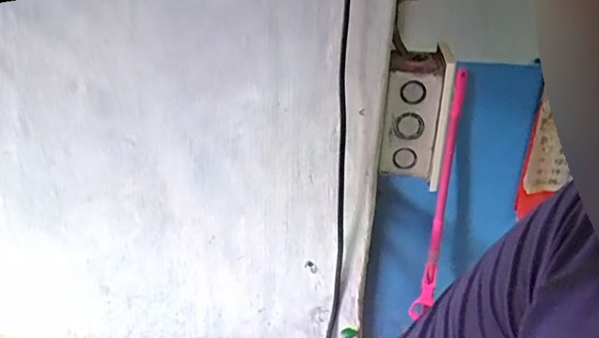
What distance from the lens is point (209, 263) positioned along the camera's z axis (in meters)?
0.521

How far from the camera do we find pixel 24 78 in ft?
1.507

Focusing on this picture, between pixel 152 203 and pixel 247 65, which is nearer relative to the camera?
pixel 247 65

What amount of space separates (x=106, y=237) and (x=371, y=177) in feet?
0.840

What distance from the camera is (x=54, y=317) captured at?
22.69 inches

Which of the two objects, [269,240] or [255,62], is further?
[269,240]

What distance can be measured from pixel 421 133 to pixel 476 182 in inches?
44.29

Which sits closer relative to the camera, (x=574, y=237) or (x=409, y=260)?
(x=574, y=237)

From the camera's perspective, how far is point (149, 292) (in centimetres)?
54.4

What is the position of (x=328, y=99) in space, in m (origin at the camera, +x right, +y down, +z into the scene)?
(0.024, -0.056, 0.442)

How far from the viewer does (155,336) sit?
22.48 inches

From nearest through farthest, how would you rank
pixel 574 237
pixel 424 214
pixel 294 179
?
pixel 574 237, pixel 294 179, pixel 424 214

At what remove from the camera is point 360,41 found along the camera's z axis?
411 millimetres

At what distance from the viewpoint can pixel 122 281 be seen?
0.543m

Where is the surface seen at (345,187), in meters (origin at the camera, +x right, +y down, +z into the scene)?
(0.038, 0.015, 0.460)

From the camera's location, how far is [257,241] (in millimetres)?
500

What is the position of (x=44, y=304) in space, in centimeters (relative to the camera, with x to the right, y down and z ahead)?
(-26.3, 13.9, 57.0)

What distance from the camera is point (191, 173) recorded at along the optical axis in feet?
1.575

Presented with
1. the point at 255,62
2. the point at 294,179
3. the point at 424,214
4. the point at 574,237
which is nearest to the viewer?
the point at 574,237

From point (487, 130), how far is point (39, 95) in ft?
4.052

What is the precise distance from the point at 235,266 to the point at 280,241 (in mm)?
54

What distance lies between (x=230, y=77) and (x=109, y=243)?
0.692ft

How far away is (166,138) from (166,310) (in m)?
0.187
